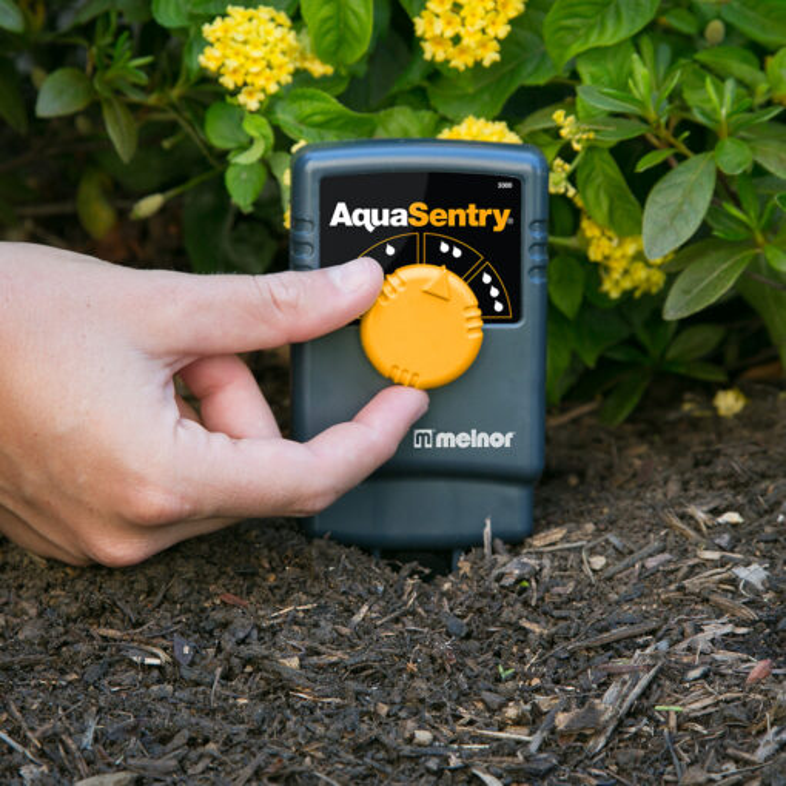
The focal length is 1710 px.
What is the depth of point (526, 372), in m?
0.506
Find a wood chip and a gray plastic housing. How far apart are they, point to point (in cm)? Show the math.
Wood chip: at (617, 635), depth ≈ 46.3 cm
Gray plastic housing: at (460, 406), depth ≈ 50.7 cm
Difference across the image ≈ 7.4 cm
Depth difference = 50.7 - 46.3 = 4.4 cm
Distance = sqrt(difference across the image^2 + depth difference^2) = sqrt(7.4^2 + 4.4^2) = 8.6 cm
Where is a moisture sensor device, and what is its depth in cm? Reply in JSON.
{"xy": [432, 332], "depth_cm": 49.5}
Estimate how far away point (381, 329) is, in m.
0.495
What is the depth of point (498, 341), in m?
0.504
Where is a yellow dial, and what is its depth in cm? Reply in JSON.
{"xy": [423, 327], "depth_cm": 49.4}
